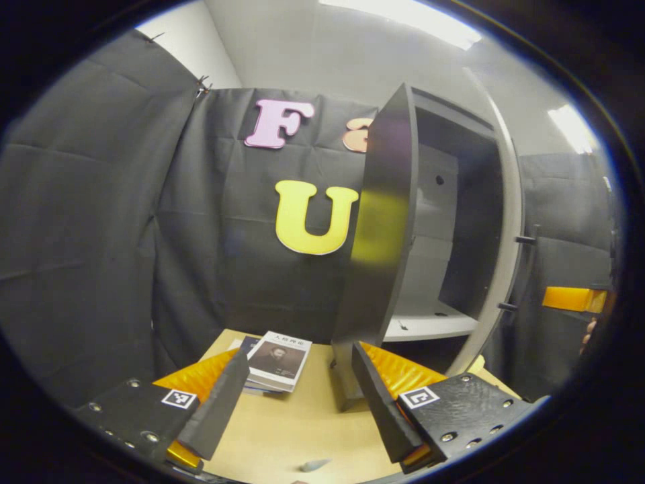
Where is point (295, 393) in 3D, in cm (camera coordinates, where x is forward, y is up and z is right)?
(50.6, -53.3, -6.6)

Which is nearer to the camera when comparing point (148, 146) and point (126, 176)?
point (126, 176)

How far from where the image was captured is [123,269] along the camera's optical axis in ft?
1.68

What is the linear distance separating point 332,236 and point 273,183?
0.35m

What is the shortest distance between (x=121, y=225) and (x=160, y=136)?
0.45m

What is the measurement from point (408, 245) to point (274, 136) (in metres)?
0.83

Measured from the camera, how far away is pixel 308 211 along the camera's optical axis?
862mm

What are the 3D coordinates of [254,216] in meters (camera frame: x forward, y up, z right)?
(0.825, 0.116, -0.272)

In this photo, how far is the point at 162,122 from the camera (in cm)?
57.5

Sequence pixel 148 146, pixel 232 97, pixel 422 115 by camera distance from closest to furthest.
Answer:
1. pixel 422 115
2. pixel 148 146
3. pixel 232 97

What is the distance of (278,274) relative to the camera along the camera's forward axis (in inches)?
32.53

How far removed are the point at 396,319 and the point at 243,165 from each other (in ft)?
2.85

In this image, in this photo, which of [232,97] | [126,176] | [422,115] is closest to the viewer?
[422,115]

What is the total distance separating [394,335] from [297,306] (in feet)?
1.70

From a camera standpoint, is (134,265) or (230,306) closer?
(134,265)

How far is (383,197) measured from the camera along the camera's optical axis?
49.2cm

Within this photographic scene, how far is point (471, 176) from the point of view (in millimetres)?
623

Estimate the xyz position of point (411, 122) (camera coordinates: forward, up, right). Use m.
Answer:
(0.353, 0.280, 0.193)

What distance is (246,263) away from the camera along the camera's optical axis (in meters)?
0.80

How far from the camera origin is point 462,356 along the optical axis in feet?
1.54

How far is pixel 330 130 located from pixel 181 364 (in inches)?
60.32

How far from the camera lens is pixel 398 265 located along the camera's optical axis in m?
0.37

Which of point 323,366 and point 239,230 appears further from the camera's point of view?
point 239,230
